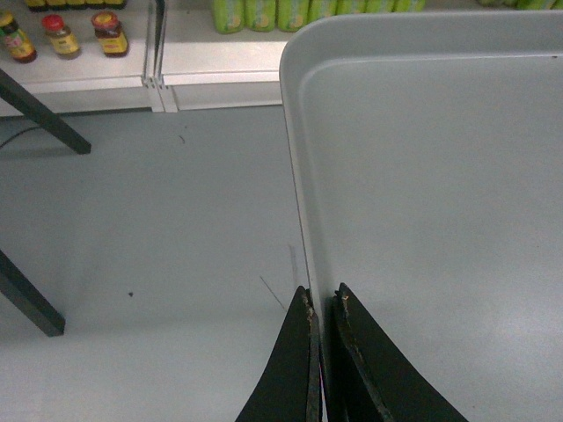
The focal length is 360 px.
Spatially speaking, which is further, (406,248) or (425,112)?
(425,112)

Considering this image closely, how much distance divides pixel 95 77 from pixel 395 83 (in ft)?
3.69

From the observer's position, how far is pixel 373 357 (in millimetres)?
70

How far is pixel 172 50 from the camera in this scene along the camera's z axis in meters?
1.10

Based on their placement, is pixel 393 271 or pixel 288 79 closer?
pixel 393 271

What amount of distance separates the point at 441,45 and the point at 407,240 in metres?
0.10

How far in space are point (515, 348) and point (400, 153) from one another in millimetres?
74

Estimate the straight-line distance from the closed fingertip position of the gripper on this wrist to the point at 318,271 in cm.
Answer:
1.1

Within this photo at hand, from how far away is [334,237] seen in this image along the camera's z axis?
116mm

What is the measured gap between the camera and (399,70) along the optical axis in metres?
0.15

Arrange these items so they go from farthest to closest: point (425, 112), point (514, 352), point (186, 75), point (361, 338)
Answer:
point (186, 75), point (425, 112), point (514, 352), point (361, 338)

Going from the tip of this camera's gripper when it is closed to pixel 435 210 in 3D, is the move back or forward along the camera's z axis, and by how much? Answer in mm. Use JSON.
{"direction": "forward", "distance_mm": 21}

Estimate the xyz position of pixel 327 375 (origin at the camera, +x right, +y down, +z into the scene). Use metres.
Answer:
(0.010, 0.039, 0.087)

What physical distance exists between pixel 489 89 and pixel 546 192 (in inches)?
2.02

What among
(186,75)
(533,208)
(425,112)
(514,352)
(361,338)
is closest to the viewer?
(361,338)

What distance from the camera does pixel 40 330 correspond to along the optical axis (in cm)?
85.5

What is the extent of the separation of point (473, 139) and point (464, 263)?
0.06 meters

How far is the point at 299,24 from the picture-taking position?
44.94 inches

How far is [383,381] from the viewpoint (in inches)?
2.55

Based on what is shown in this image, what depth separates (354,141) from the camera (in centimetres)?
13.7

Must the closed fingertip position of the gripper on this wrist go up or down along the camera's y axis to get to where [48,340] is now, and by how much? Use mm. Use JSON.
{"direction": "down", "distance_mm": 274}

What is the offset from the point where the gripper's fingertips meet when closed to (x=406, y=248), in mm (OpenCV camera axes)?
(30, -13, 13)

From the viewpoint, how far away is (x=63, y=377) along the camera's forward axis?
0.81 meters

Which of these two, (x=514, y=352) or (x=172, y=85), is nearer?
(x=514, y=352)

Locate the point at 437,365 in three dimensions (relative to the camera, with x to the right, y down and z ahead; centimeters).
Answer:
(4.1, 4.0, 9.5)

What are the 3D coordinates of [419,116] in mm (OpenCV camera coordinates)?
(54, -41, 143)
